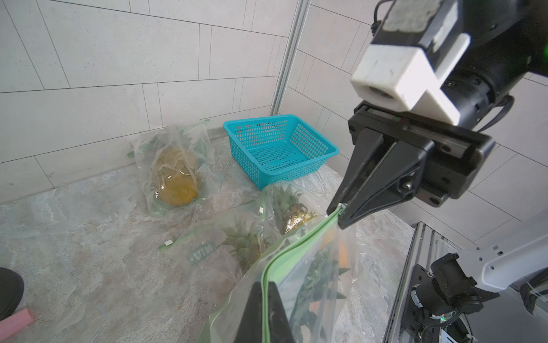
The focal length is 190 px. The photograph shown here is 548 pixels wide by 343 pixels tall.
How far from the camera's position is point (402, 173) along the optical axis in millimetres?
151

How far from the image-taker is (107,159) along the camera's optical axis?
503 mm

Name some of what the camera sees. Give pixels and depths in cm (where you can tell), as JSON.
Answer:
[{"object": "green zip strip", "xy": [296, 244]}, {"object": "yellowish fruit", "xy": [175, 169], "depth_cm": 40.0}]

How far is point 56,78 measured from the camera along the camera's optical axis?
1.195 ft

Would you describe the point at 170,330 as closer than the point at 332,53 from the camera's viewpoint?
Yes

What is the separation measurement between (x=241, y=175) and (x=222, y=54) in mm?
343

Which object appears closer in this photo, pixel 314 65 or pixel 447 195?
pixel 447 195

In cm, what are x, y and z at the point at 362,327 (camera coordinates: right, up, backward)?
(20.0, -28.5, -39.4)

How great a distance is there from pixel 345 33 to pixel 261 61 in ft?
0.952

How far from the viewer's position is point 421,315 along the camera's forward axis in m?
0.432

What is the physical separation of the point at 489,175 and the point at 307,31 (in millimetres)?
711

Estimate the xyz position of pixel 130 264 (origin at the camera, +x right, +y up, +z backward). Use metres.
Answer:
(-0.257, -0.150, -0.362)

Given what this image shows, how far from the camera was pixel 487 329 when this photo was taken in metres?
0.457

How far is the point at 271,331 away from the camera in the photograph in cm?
6.4

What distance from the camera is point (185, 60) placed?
50.7 cm

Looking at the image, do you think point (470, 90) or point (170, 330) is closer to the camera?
point (470, 90)

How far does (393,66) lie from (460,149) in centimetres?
8.7

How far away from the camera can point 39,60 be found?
0.341m
